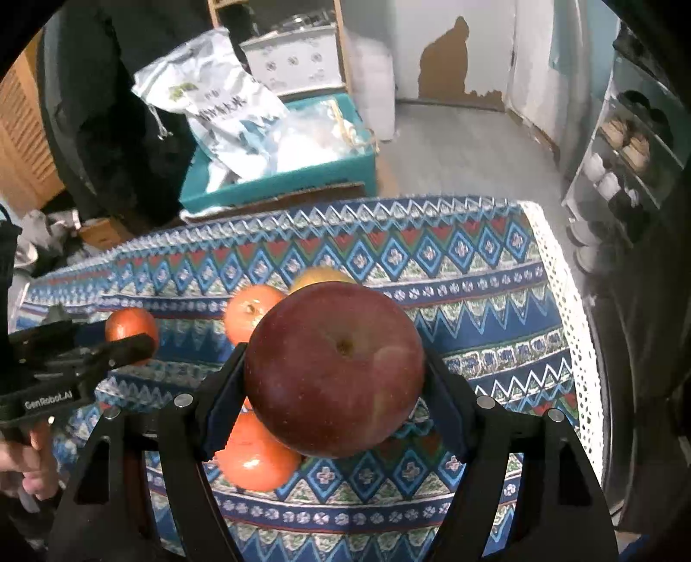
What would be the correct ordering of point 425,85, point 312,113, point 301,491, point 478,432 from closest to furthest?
point 478,432, point 301,491, point 312,113, point 425,85

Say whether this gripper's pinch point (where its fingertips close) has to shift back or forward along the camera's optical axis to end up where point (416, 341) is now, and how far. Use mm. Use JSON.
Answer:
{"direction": "back", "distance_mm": 35}

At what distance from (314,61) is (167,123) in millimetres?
347

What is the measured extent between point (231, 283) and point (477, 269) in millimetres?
266

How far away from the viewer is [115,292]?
280 mm

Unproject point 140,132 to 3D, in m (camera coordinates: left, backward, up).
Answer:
(0.457, -0.433, 0.346)

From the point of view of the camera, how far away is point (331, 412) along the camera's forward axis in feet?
0.25

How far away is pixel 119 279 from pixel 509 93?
1886 mm

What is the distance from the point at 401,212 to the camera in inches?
11.00

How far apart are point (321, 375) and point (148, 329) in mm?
152

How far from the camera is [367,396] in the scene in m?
0.08

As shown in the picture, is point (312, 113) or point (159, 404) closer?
point (159, 404)

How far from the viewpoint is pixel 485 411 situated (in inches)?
2.59

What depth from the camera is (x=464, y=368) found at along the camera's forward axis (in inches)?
8.15

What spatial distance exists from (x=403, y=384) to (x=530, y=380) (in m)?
0.18

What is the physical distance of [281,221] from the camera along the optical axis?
0.29 metres

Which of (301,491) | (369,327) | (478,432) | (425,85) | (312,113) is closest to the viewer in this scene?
(478,432)

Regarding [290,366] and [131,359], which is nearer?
[290,366]

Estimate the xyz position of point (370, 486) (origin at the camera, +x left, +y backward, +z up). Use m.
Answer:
(-0.030, -0.167, -0.168)

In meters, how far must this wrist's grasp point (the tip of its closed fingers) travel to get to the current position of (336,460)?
0.13

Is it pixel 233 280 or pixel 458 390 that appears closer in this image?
pixel 458 390

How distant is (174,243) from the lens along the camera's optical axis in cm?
30.6

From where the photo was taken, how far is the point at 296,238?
28.6 centimetres

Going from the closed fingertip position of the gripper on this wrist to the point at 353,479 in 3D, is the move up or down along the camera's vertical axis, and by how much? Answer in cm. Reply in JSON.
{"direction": "down", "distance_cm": 12.6}

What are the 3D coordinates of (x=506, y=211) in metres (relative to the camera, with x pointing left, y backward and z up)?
(-0.196, -0.251, 0.077)

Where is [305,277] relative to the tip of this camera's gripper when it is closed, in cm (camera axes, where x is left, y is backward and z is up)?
(2.3, -8.0, 3.8)

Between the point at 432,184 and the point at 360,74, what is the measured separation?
1.560 ft
